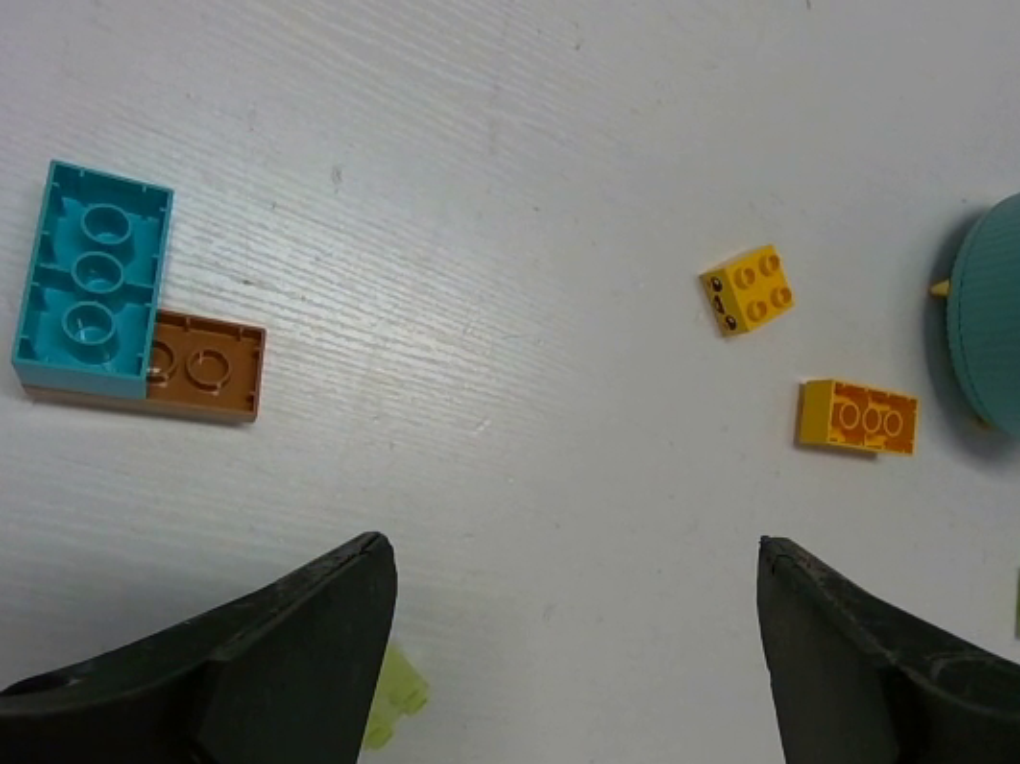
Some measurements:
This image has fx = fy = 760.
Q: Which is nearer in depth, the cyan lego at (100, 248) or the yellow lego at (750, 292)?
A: The cyan lego
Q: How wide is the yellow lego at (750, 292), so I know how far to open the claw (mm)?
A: 36 millimetres
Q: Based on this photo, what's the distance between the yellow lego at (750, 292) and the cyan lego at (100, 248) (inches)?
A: 9.8 inches
